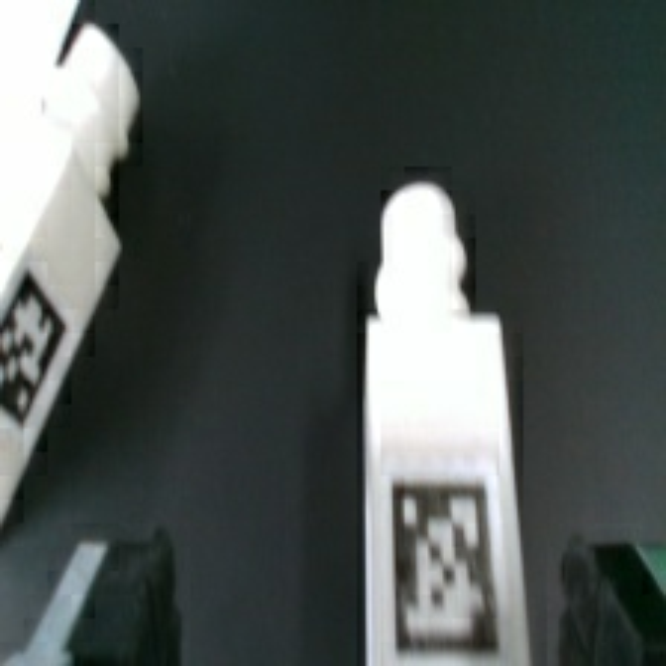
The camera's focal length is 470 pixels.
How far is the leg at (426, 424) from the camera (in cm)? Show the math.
True size ≈ 3.1 cm
Edges: (365, 425), (508, 423)
Apparent size = √((508 - 365)² + (425 - 423)²) = 143 px
Depth = focal length · true size / apparent size = 470 · 3.1 / 143 = 10.2 cm
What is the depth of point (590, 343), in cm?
13.9
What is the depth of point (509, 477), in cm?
9.9
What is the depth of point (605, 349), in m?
0.138
